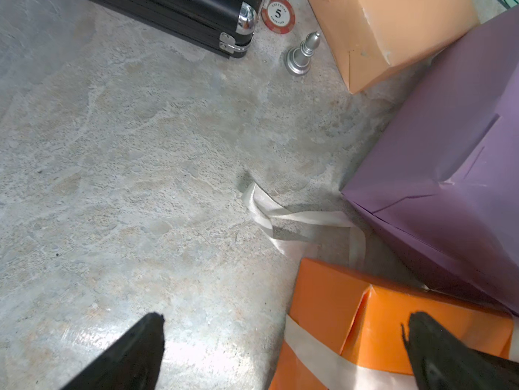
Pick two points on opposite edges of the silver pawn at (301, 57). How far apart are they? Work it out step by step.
Physical size ~ 4.2 cm
Endpoints: (287, 69), (319, 44)
Size in the image = sqrt((319 - 287)**2 + (69 - 44)**2) = 41 px
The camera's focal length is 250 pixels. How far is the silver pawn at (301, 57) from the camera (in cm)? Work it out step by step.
Distance from the camera = focal length * physical size / size in the image = 250 * 4.2 / 41 = 25.6 cm
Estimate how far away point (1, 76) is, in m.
0.19
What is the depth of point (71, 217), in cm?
19.8
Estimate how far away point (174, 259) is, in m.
0.22
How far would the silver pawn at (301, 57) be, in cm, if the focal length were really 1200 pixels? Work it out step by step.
Distance from the camera = focal length * physical size / size in the image = 1200 * 4.2 / 41 = 122.9 cm
